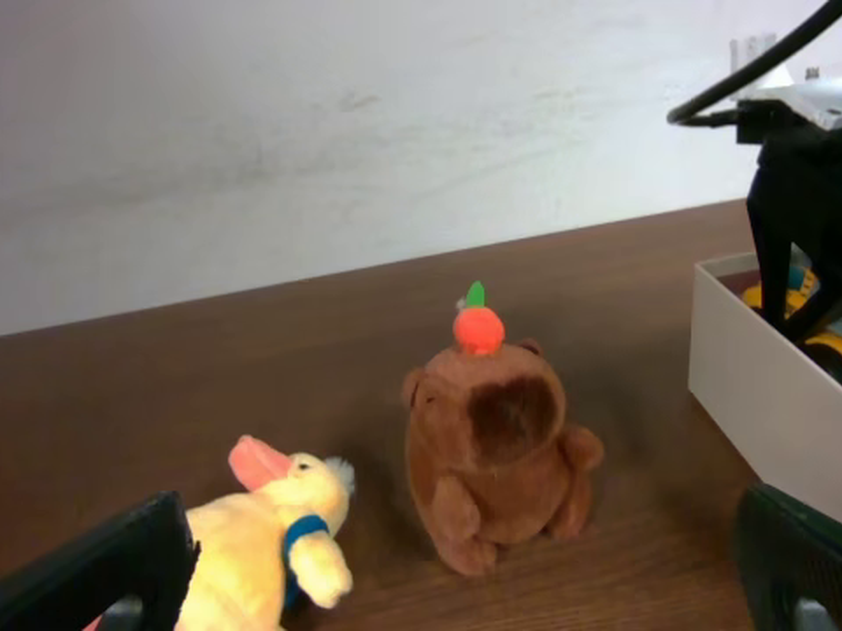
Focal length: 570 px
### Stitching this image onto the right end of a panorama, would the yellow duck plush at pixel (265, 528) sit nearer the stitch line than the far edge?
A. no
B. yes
B.

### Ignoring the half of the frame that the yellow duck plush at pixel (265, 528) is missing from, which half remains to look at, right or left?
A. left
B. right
A.

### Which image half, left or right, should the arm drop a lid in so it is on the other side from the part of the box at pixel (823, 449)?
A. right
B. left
B.

